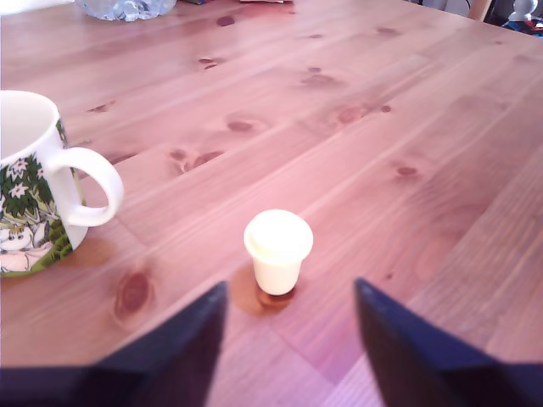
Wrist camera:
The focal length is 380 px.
Could you estimate how far the capsule located at x=278, y=251 is from the camera?
=> Roughly 19.3 centimetres.
How far does the capsule located at x=278, y=251 sit from the mug located at x=35, y=182?
=> Roughly 12.6 centimetres.
How far back from the lens is the mug located at x=35, y=182?
=> Roughly 19.2 centimetres.
depth from camera for the spot at x=291, y=182
=> Roughly 29.7 centimetres.
Estimate the distance between the camera and the spot at x=1, y=156.
=> Roughly 23.3 centimetres.
